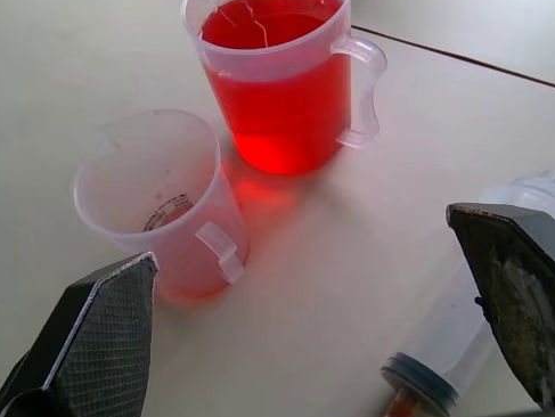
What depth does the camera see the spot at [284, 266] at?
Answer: 25.7 centimetres
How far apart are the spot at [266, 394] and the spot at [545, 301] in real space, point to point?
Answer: 17.8 centimetres
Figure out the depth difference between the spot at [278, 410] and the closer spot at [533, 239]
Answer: 14.4 centimetres
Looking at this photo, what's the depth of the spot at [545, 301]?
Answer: 6.9 centimetres
